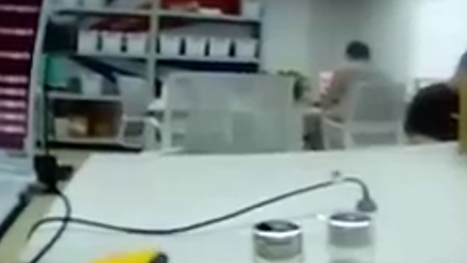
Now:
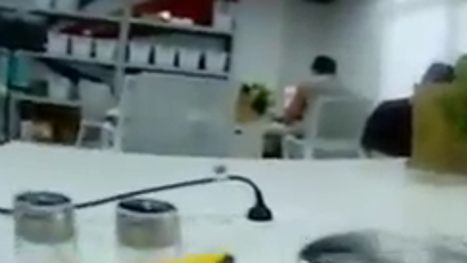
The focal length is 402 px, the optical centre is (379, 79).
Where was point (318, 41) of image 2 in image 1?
[345, 24]
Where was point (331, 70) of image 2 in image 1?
[365, 55]
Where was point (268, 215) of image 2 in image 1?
[374, 207]
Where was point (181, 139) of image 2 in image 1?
[241, 134]
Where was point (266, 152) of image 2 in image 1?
[305, 136]
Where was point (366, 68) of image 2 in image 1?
[395, 50]
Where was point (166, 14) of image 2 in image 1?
[194, 5]
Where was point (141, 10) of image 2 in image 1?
[169, 2]
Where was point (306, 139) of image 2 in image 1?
[345, 122]
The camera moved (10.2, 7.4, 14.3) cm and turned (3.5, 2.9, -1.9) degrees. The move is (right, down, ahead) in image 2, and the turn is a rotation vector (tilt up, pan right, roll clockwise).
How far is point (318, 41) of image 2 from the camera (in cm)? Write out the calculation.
Match in image 1: (345, 24)
Lens distortion: small
Without the rotation = (345, 24) rotated by (-3.5, -2.9, 1.9) degrees = (326, 47)
Parallax in x = 326 - 318 = 8 px, too small to triangulate
Estimated depth ~ 565.9 cm
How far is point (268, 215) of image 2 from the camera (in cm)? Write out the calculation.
Match in image 1: (374, 207)
Lens distortion: too large to triangulate
Estimated depth ~ 51.7 cm
